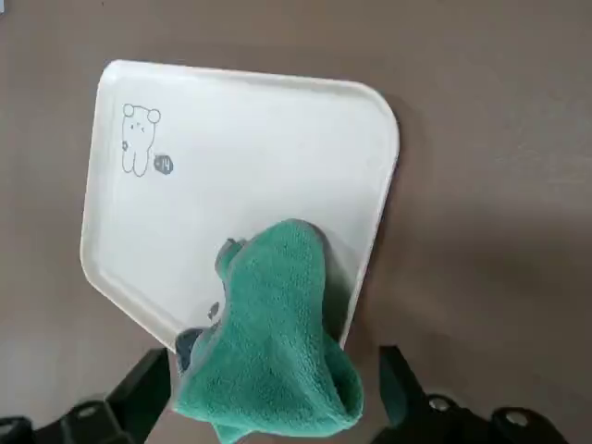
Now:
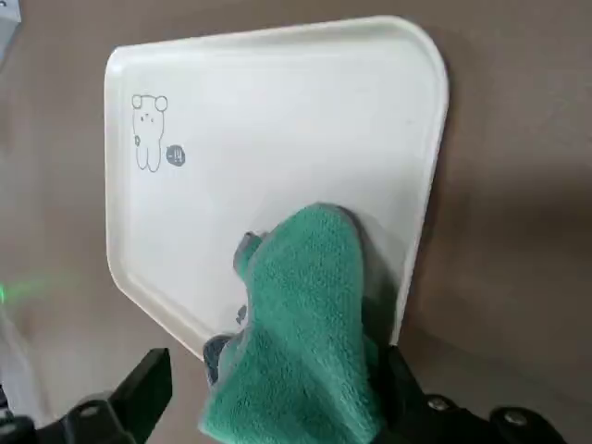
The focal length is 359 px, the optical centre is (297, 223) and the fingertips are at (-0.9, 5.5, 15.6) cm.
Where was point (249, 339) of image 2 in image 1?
[223, 329]
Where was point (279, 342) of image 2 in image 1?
[251, 330]
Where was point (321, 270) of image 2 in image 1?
[292, 273]
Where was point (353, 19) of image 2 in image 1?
[327, 79]
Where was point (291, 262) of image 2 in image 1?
[268, 265]
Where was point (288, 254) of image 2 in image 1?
[264, 259]
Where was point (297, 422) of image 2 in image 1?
[263, 394]
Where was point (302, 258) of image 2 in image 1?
[276, 262]
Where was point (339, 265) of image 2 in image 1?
[308, 269]
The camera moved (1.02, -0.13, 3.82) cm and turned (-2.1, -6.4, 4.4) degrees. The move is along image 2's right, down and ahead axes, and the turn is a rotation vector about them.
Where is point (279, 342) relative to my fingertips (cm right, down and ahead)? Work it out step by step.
Same point in image 1: (251, 330)
Lens distortion: small
With the camera's turn undone = (251, 330) rotated by (2.1, 6.4, -4.4) degrees = (299, 317)
Disparity in y = 317 - 342 = -25 px
Pixels from centre = 317 - 223 = 94 px
Depth = (focal length * move down - pixels from centre * move ahead) / disparity = (359 * (-0.13) - 94 * 3.82) / (-25) = (-46.67 - 359.08) / (-25) = -405.75 / (-25) = 16.2 cm
Right of the camera = (x - centre x) * depth / focal length = (279 - 297) * 16.2 / 359 = -0.8 cm
Down from the camera = (y - centre y) * depth / focal length = (342 - 223) * 16.2 / 359 = 5.4 cm
From the fingertips = (right, down, depth) - fingertips = (-0.8, 5.4, 16.2) - (-0.9, 5.5, 15.6) = (0.1, -0.1, 0.6) cm
Would closing now pinch that exact spot? maybe
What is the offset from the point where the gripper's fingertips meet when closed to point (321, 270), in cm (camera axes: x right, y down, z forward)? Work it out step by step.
Same point in image 1: (292, 273)
Lens distortion: small
With the camera's turn undone = (292, 273) rotated by (2.1, 6.4, -4.4) degrees = (335, 259)
Disparity in x = 335 - 321 = 14 px
Pixels from centre = 335 - 297 = 38 px
Depth = (focal length * move right - pixels from centre * move ahead) / disparity = (359 * 1.02 - 38 * 3.82) / 14 = (366.18 - 145.16) / 14 = 221.02 / 14 = 15.8 cm
Right of the camera = (x - centre x) * depth / focal length = (321 - 297) * 15.8 / 359 = 1.1 cm
Down from the camera = (y - centre y) * depth / focal length = (270 - 223) * 15.8 / 359 = 2.1 cm
From the fingertips = (right, down, depth) - fingertips = (1.1, 2.1, 15.8) - (-0.9, 5.5, 15.6) = (2.0, -3.4, 0.2) cm
Would closing now pinch that exact spot? no
